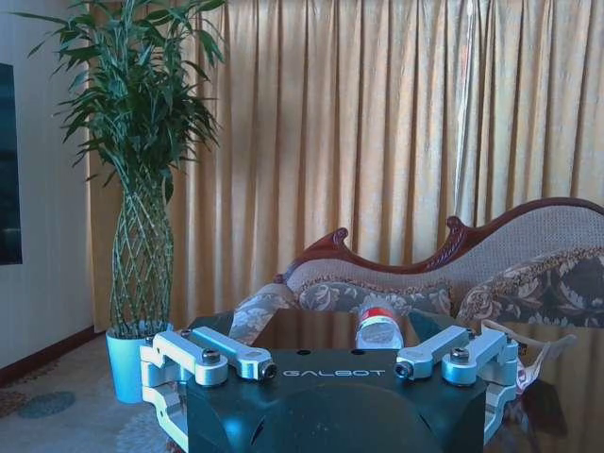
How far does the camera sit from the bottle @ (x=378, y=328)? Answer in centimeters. About 54 centimeters from the camera.
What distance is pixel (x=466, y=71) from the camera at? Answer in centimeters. Roughly 229 centimeters.
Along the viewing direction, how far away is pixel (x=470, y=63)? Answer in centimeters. Close to 229 centimeters.
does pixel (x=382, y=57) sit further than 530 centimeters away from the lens No.
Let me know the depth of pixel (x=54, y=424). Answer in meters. Roughly 1.70 meters from the viewpoint.
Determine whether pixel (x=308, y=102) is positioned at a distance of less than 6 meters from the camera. Yes.
